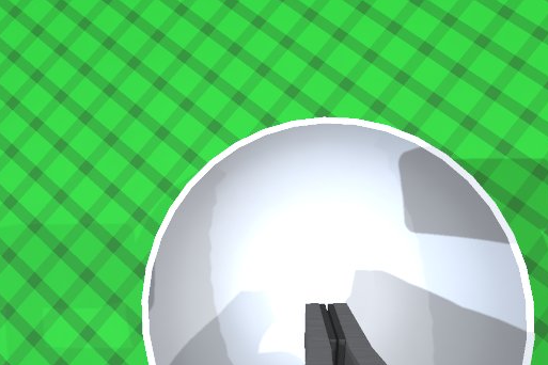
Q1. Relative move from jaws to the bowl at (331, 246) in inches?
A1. 0.6 in right, 0.3 in up and 2.5 in forward

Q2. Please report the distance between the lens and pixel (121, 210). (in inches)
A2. 7.4 in

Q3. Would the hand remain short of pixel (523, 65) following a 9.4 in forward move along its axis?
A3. no

